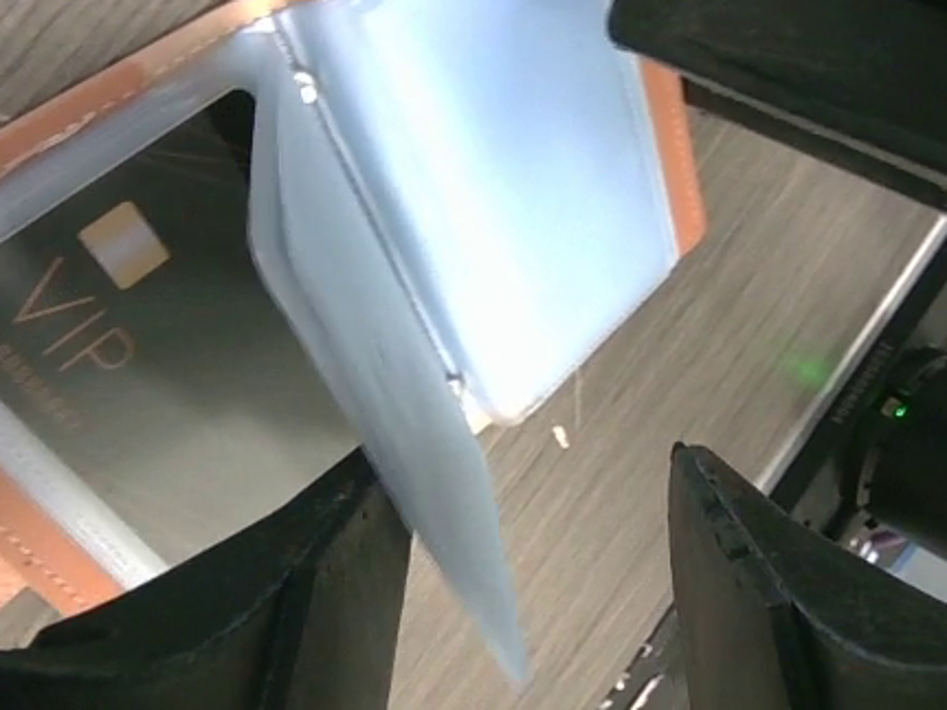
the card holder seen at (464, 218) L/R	left
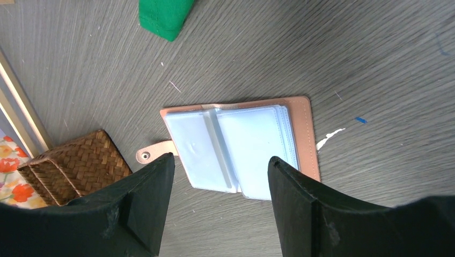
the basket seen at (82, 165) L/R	left
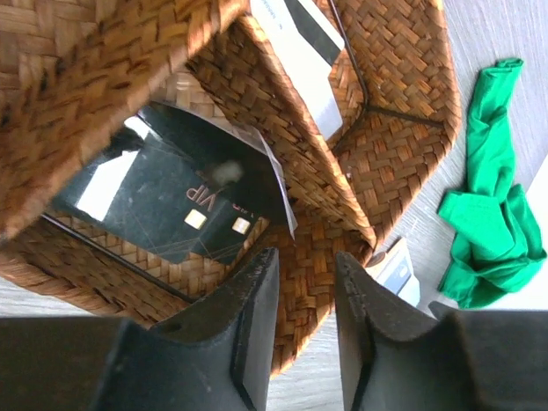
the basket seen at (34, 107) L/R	left
